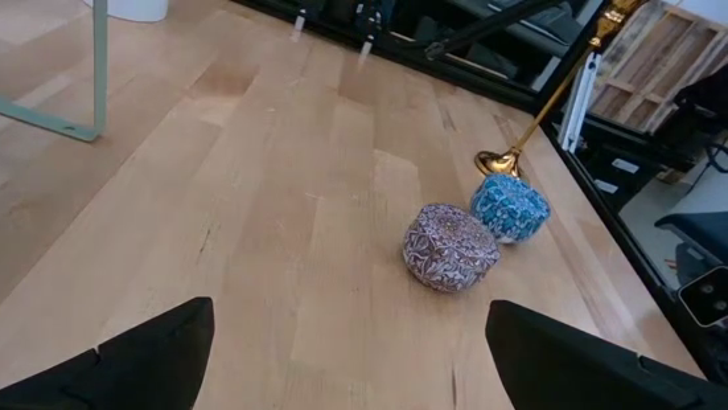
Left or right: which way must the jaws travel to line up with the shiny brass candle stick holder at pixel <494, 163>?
right
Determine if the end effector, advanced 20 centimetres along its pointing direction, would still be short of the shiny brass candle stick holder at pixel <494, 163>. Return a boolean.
true
